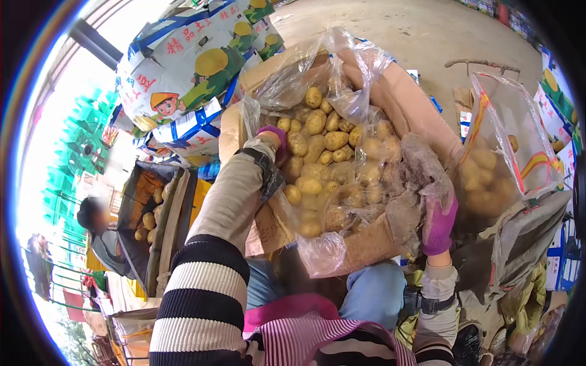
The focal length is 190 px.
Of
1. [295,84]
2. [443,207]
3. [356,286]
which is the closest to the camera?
[443,207]

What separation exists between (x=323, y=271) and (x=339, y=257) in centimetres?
4.7

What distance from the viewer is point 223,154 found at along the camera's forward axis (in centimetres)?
43.2

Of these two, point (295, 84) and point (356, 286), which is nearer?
point (356, 286)

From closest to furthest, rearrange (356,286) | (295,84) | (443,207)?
(443,207) < (356,286) < (295,84)

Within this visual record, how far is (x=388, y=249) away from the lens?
32.5 cm

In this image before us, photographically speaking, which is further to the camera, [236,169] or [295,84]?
[295,84]

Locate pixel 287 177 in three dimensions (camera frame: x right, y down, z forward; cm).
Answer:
(-4.3, -6.1, 56.8)

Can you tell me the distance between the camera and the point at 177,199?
428 millimetres

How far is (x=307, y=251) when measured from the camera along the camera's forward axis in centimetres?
34.6

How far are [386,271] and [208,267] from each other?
0.321 m

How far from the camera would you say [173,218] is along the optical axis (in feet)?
1.371

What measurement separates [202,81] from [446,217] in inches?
25.16

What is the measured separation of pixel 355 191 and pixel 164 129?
0.699m

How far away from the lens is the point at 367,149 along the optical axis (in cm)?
47.7

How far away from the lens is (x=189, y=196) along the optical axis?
1.490ft

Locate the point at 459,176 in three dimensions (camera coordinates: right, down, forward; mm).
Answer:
(472, -62, 410)

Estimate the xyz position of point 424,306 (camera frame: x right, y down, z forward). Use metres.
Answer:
(0.245, 0.217, 0.267)

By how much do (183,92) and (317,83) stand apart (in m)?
0.414

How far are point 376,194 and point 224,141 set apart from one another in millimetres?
408

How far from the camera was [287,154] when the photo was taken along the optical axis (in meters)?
0.580

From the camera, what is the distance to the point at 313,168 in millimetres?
565

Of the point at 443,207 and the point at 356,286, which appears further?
the point at 356,286
